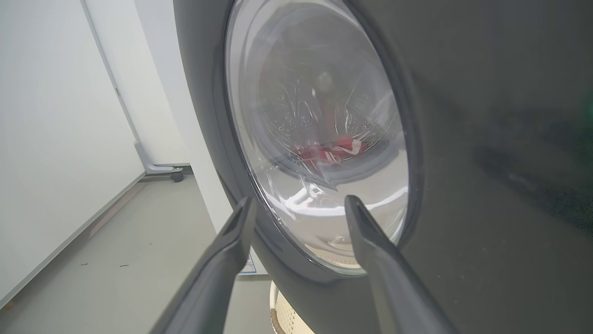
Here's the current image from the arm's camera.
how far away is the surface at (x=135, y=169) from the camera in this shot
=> Roughly 95.0 cm from the viewpoint.
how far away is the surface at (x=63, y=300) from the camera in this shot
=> Roughly 46.8 cm from the viewpoint.
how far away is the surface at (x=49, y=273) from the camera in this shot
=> Roughly 51.6 cm from the viewpoint.
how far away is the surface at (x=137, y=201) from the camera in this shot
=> Roughly 77.7 cm from the viewpoint.
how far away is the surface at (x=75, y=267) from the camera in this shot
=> Roughly 54.0 cm from the viewpoint.
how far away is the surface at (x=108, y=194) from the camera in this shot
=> Roughly 81.3 cm from the viewpoint.
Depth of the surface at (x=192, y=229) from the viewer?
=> Looks like 69.2 cm.
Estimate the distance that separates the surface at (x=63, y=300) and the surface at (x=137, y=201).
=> The distance is about 36.5 cm.
